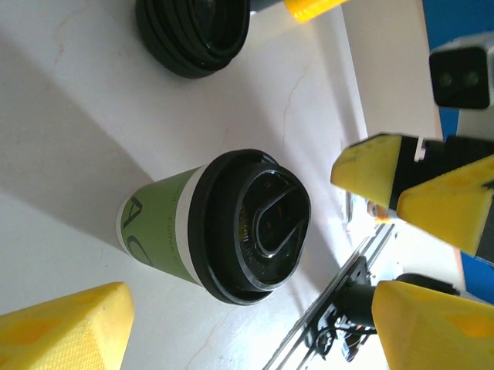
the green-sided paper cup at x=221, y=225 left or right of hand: left
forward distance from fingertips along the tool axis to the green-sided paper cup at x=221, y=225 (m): 0.06
